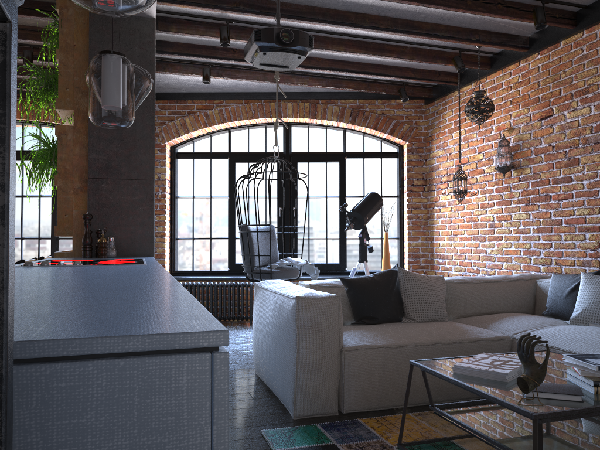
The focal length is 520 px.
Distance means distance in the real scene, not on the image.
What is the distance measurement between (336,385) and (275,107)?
415 cm

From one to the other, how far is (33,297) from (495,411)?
200 cm

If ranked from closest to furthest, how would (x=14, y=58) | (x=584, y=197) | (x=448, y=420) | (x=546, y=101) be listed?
(x=14, y=58) < (x=448, y=420) < (x=584, y=197) < (x=546, y=101)

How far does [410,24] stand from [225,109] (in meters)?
2.69

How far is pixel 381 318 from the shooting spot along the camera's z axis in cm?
341

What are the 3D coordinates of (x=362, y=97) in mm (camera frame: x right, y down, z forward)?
(746, -1565, 6216)

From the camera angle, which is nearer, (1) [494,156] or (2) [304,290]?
(2) [304,290]

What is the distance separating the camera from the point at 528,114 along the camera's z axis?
182 inches

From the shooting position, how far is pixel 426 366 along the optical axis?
2201 millimetres

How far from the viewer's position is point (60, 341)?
0.52 metres

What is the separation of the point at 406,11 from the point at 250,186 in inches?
1591

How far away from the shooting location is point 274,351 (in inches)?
117

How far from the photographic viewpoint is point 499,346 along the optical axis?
3105 mm

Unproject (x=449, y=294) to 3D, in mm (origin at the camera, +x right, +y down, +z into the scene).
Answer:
(1111, 490, 3856)

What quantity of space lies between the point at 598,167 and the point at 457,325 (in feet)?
5.66

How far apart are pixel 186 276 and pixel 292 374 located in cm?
371

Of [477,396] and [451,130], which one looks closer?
[477,396]

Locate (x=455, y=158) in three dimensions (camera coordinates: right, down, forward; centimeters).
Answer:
(170, -76, 567)

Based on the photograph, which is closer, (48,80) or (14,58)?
(14,58)

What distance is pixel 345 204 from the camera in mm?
5341

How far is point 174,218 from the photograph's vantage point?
6.44 m

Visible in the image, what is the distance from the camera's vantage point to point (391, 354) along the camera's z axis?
9.48ft

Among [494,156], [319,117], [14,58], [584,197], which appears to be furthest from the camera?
[319,117]
